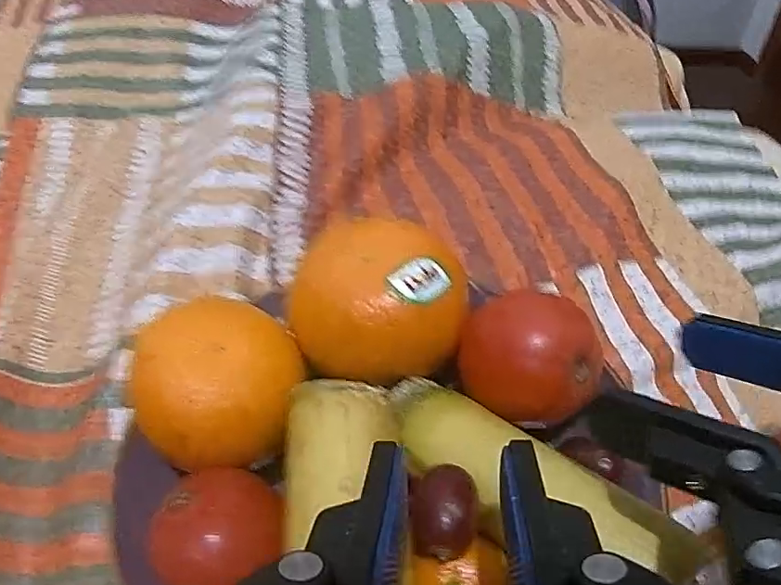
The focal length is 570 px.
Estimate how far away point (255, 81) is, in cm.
30.9
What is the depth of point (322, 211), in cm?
26.7
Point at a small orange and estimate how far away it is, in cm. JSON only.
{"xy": [377, 296], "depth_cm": 18.3}
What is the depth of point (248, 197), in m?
0.257
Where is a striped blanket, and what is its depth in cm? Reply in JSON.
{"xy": [145, 128], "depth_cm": 30.6}
